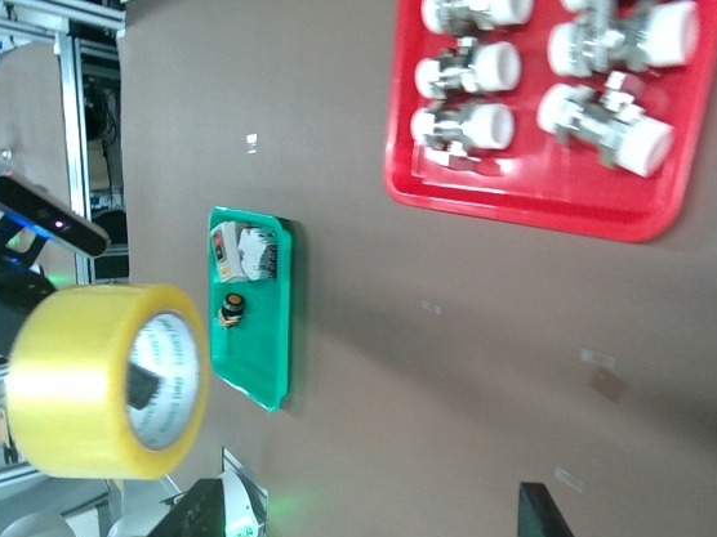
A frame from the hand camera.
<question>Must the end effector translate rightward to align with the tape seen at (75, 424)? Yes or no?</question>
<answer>No</answer>
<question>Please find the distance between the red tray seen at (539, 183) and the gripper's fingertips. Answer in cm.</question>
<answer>39.0</answer>
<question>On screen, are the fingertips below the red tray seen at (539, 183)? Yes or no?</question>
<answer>Yes</answer>
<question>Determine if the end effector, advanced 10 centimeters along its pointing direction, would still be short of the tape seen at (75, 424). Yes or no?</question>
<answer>No</answer>
